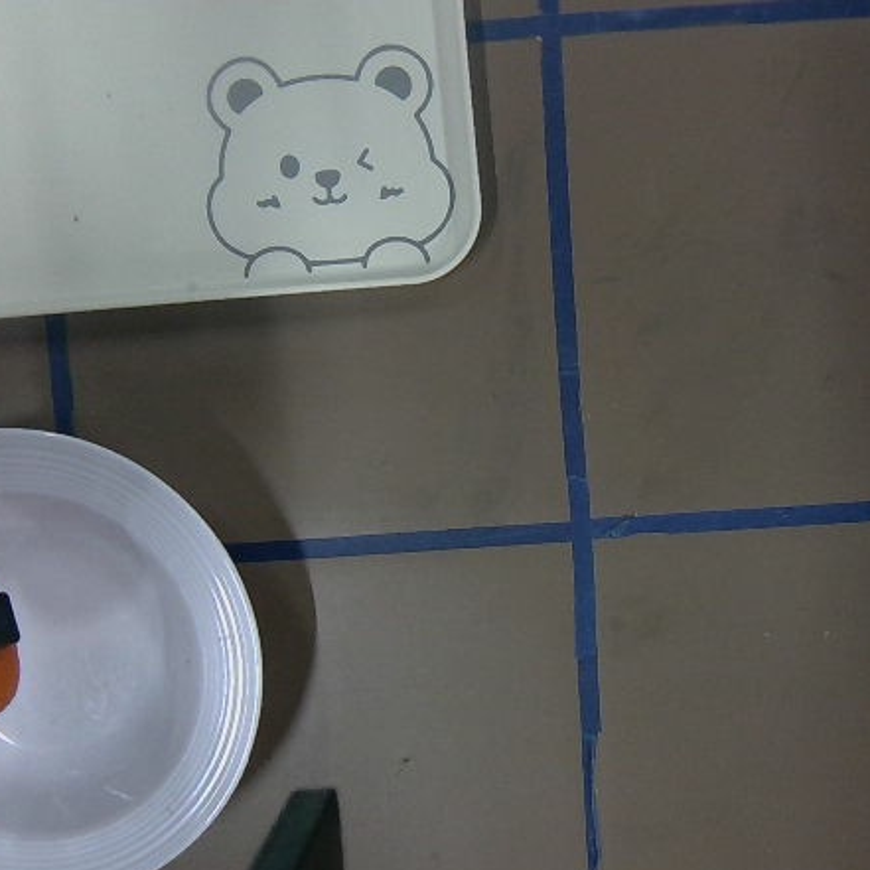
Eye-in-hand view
- Answer right or left: which side of the gripper is the tray at pixel x=137, y=152 on in the image?
- left
- To line up with the plate at pixel x=62, y=799, should the gripper head left or head right?
- left
- Using the plate at pixel x=62, y=799 as the origin, is the tray at pixel x=137, y=152 up or down along the image's vertical axis?
- up
